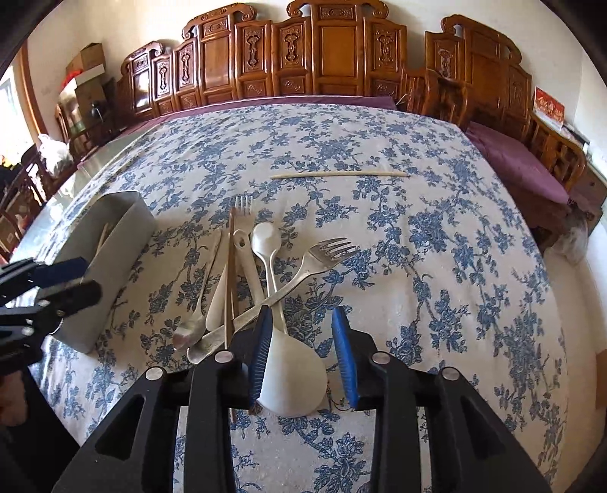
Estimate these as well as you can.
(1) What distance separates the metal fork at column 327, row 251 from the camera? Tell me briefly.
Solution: In camera coordinates, the metal fork at column 327, row 251 has a depth of 0.218m.
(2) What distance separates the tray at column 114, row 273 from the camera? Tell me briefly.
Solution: In camera coordinates, the tray at column 114, row 273 has a depth of 0.200m.
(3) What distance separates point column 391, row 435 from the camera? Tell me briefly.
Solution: In camera coordinates, point column 391, row 435 has a depth of 0.044m.
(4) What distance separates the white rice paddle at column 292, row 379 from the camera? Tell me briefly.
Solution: In camera coordinates, the white rice paddle at column 292, row 379 has a depth of 0.136m.
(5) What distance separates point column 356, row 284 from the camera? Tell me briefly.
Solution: In camera coordinates, point column 356, row 284 has a depth of 0.201m.
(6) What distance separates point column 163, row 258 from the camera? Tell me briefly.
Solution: In camera coordinates, point column 163, row 258 has a depth of 0.236m.
